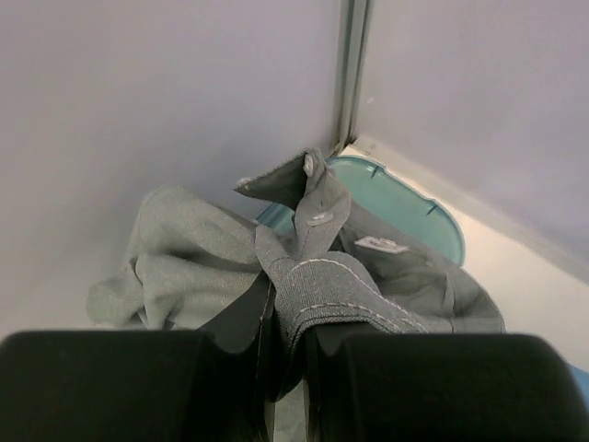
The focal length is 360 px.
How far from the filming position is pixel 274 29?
36.5 cm

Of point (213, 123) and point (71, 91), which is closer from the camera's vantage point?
point (71, 91)

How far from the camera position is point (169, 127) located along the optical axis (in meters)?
0.332

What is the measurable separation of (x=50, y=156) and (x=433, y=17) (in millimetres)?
420

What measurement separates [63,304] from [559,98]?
1.859ft

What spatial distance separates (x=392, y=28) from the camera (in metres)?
0.459

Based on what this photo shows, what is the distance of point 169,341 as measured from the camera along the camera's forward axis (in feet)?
0.111

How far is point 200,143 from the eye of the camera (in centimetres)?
38.0

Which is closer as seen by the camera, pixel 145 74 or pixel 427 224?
pixel 145 74

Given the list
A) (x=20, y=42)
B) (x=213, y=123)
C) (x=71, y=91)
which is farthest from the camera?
(x=213, y=123)

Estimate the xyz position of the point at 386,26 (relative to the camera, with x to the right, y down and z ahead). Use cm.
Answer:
(11.8, -25.7, 46.1)

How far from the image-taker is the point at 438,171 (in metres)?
0.598

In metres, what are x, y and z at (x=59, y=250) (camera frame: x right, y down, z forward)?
(-0.210, 0.024, 0.315)

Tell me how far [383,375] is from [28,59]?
268 millimetres

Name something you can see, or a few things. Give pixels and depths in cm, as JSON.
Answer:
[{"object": "rounded translucent teal tub", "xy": [405, 204], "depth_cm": 54.4}]

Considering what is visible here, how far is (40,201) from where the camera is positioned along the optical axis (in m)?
0.271

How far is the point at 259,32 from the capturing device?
35.2cm

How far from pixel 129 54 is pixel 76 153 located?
8.4cm
